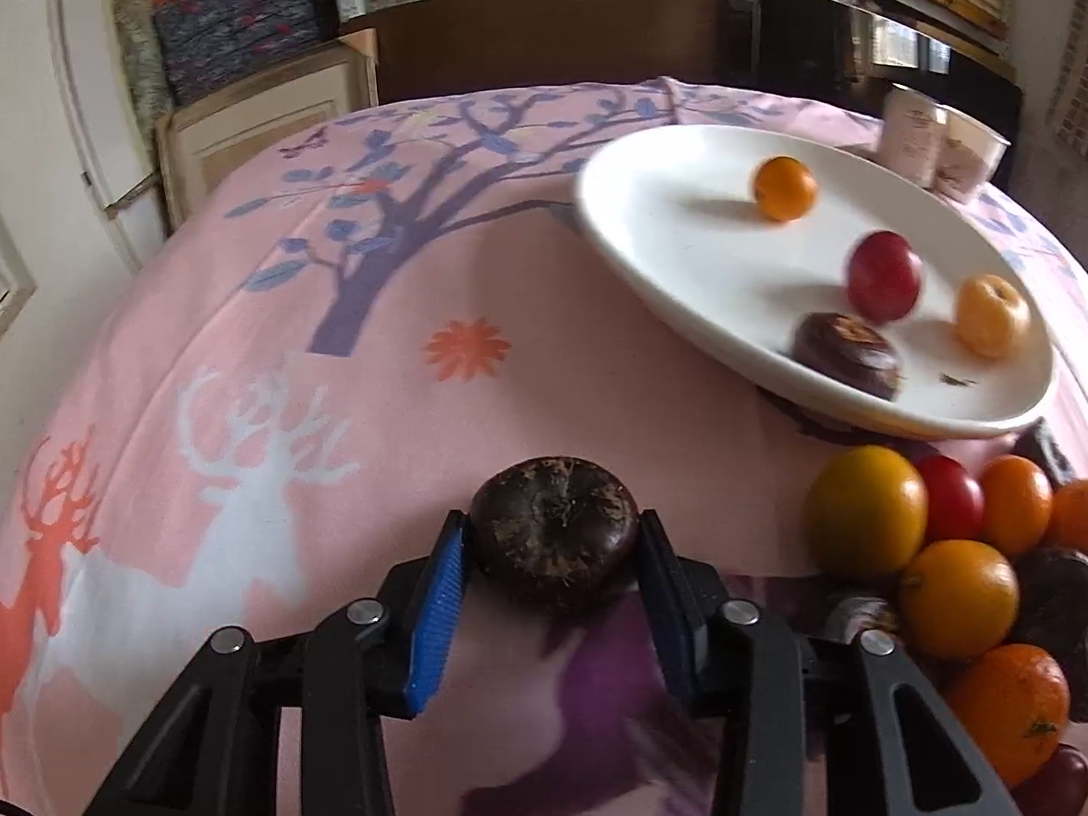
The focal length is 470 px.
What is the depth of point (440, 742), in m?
0.09
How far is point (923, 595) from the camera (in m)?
0.09
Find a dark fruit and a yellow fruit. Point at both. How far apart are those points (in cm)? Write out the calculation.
Dark fruit: pixel (555, 524), depth ~ 10.4 cm
Yellow fruit: pixel (865, 510), depth ~ 9.4 cm
Offset in the image plane ~ 7.6 cm
Depth offset = 10.4 - 9.4 = 1.0 cm
Distance = sqrt(offset in the image plane**2 + depth offset**2) = sqrt(7.6**2 + 1.0**2) = 7.7 cm
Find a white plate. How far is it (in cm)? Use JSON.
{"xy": [665, 199], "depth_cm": 22.9}
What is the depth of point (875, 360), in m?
0.12
